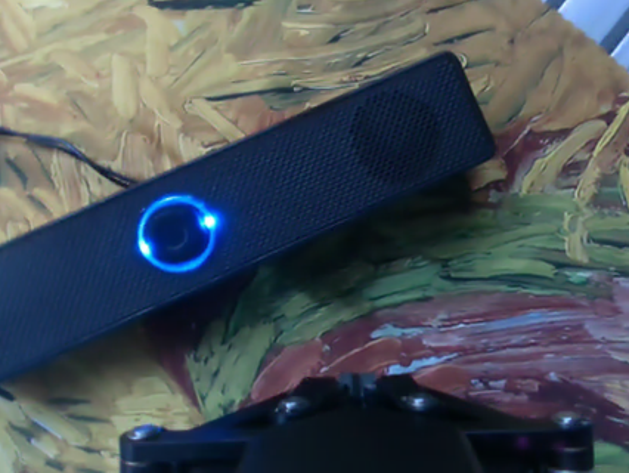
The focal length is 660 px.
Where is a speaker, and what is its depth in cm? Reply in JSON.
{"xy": [179, 234], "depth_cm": 31.7}
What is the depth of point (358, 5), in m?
0.386
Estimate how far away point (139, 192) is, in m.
0.317
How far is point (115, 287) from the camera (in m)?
0.315
